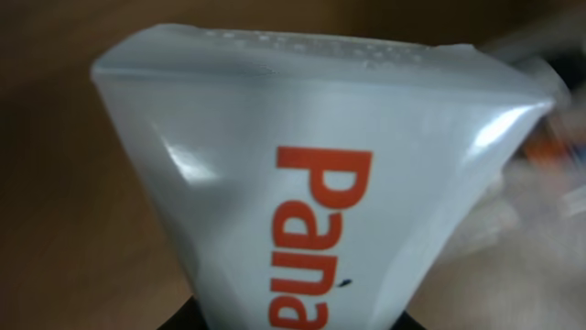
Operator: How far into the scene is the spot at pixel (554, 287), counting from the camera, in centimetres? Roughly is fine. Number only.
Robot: 32
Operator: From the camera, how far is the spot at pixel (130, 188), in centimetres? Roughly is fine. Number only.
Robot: 33
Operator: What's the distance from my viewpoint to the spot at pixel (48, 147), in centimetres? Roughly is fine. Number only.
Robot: 34
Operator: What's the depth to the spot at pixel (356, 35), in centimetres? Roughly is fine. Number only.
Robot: 34
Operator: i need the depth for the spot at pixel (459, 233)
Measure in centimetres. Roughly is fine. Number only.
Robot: 33
